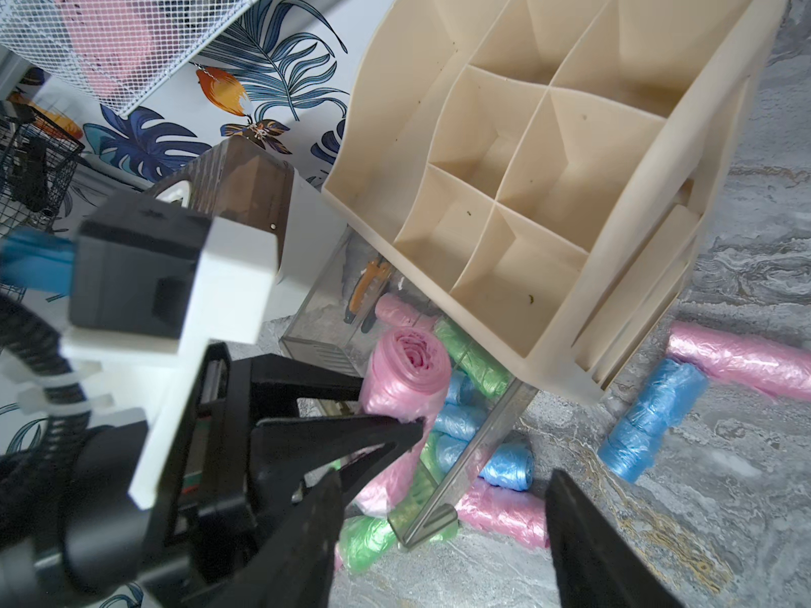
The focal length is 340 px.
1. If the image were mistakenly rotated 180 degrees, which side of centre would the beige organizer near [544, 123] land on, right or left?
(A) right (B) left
B
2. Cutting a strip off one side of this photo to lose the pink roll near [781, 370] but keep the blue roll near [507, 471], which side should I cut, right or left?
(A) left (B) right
B
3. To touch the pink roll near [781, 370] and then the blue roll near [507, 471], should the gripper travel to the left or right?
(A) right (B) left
B
